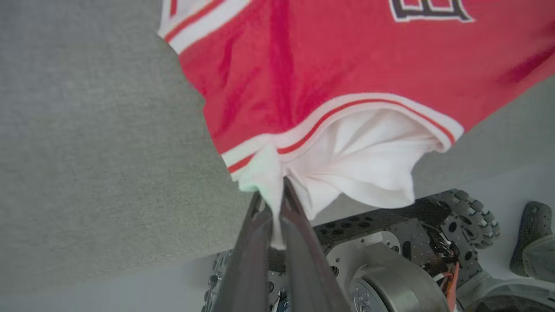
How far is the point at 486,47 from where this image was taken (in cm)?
15.6

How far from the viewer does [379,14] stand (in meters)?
0.14

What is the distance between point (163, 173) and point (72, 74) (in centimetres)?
8.7

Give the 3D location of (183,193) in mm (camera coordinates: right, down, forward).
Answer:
(-74, 36, 167)

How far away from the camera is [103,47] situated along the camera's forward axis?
0.13 m

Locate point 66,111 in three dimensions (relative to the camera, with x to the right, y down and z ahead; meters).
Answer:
(-0.145, -0.025, 0.140)

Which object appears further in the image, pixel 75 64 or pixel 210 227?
pixel 210 227

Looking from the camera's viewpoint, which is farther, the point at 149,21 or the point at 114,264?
the point at 114,264

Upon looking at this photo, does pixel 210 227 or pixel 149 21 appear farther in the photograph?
pixel 210 227

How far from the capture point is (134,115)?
0.480ft

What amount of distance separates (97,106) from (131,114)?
0.075 feet

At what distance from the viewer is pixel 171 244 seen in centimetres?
17.4

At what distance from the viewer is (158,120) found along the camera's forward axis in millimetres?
149

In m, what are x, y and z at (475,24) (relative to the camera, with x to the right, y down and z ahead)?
(0.147, -0.091, 0.153)

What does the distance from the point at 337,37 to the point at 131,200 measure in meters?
0.19

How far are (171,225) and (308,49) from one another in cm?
16.9

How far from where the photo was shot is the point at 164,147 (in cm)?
15.5

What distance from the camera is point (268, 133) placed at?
13.0 centimetres

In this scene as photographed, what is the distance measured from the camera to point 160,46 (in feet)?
0.44

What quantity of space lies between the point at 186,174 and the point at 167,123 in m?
0.04

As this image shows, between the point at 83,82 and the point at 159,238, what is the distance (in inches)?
4.98
